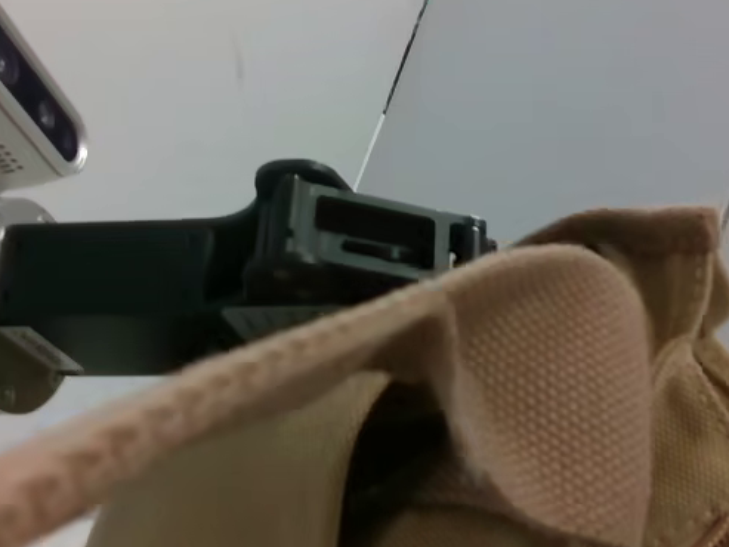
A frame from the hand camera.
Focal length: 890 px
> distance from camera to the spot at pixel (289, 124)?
87 cm
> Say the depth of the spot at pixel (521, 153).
76 cm
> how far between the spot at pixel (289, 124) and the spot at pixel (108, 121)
18 cm
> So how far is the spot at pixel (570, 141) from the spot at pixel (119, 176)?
38 cm
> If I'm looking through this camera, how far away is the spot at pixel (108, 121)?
77 cm
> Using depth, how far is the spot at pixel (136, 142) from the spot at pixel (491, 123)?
31 cm
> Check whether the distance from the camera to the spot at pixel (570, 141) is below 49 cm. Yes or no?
No
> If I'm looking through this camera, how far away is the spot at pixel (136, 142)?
78 cm
